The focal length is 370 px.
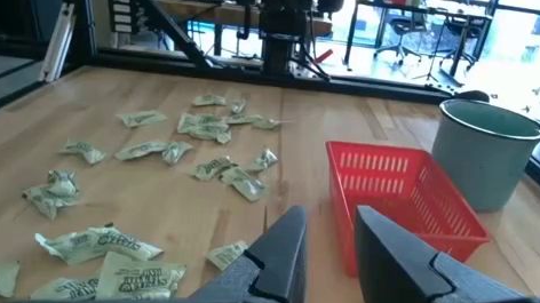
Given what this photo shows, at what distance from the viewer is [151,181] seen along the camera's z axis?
0.399 meters

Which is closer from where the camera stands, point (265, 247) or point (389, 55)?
point (265, 247)

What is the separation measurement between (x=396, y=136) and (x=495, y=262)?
272 millimetres

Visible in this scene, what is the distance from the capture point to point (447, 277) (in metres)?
0.064

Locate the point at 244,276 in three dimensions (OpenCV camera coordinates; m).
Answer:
(-0.004, 0.022, 0.066)

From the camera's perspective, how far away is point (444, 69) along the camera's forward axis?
417.2 centimetres

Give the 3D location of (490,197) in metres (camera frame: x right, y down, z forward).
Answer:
(0.239, 0.049, 0.381)

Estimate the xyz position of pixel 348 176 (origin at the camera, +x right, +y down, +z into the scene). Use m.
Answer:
(0.085, 0.027, 0.398)

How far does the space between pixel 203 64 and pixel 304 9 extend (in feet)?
0.907

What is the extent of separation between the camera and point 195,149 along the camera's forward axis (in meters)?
0.470

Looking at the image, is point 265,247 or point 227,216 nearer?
point 265,247

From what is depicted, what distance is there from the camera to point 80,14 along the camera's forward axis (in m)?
0.695

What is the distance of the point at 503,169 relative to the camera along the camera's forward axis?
1.192 feet

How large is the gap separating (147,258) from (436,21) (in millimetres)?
4533

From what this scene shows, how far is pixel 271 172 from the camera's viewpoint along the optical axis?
438mm

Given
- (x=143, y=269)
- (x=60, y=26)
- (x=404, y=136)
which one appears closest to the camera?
(x=143, y=269)

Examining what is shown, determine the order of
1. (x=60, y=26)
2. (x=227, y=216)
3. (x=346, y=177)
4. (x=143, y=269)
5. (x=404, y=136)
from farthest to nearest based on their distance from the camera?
(x=60, y=26) → (x=404, y=136) → (x=346, y=177) → (x=227, y=216) → (x=143, y=269)

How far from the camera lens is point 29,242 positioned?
0.304 meters

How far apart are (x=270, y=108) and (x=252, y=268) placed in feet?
1.844

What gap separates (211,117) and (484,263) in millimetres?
384

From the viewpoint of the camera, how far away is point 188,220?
0.346 m

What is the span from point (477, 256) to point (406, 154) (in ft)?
0.402

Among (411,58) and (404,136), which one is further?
(411,58)
